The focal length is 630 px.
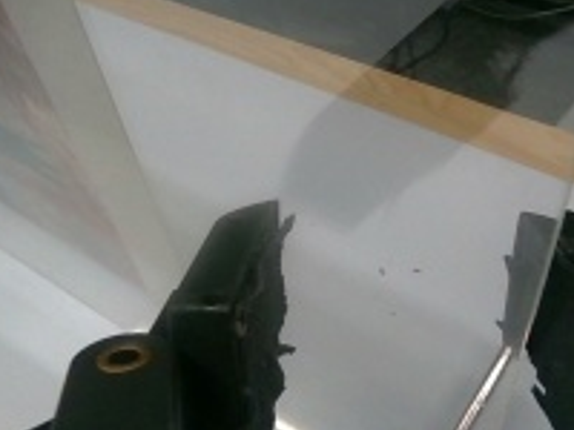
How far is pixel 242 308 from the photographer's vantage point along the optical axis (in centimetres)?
7.8

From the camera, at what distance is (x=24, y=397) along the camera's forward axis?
23.5cm

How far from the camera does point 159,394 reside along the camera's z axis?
0.215 ft

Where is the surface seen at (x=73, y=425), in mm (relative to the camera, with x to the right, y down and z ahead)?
(-21, 20, 62)

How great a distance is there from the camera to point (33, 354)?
0.249 metres

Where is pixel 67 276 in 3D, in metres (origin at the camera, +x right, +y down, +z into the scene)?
(-0.090, 0.026, 0.266)

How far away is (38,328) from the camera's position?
25.9 centimetres

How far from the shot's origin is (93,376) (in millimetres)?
69

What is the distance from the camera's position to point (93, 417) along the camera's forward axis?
0.063m

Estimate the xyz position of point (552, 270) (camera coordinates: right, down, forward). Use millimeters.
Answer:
(37, 8, 83)

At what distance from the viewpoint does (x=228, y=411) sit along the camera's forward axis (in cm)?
7.7

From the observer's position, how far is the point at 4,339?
256 millimetres
